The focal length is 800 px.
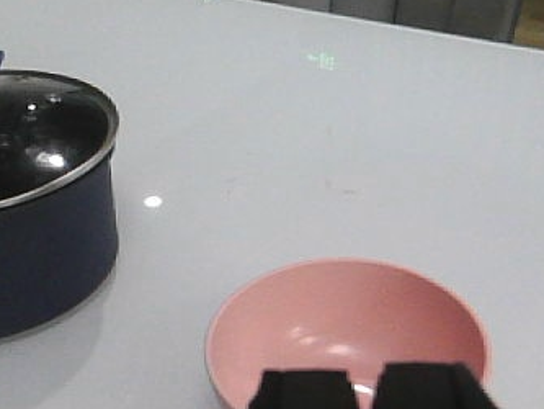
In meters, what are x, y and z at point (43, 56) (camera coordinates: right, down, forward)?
(-0.233, -0.152, 0.856)

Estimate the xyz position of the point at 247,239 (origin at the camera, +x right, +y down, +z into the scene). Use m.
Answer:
(-0.017, 0.024, 0.560)

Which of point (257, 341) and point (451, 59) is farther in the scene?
point (451, 59)

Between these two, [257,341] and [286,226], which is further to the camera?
[286,226]

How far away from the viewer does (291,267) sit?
0.43 metres

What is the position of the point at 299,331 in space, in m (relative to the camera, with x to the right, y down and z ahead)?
(0.015, 0.067, 0.428)

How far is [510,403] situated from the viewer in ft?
1.37

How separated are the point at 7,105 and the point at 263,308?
0.20 meters

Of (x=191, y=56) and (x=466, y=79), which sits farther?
(x=191, y=56)

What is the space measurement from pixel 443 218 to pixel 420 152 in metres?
0.10

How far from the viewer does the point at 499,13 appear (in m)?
1.24

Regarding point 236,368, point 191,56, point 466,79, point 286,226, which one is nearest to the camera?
point 236,368

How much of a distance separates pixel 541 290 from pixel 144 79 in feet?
1.50

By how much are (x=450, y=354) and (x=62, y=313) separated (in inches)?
8.83

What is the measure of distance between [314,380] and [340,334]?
0.34 metres

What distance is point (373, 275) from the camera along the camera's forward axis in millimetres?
437

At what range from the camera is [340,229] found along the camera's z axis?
569 mm

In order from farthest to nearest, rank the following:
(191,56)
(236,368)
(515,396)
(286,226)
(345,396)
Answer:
1. (191,56)
2. (286,226)
3. (515,396)
4. (236,368)
5. (345,396)

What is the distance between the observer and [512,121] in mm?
722

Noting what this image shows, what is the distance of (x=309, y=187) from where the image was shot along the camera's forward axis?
2.041ft

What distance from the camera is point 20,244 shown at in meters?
0.44

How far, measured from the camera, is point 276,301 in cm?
42.2

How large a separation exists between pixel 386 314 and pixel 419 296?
21 millimetres
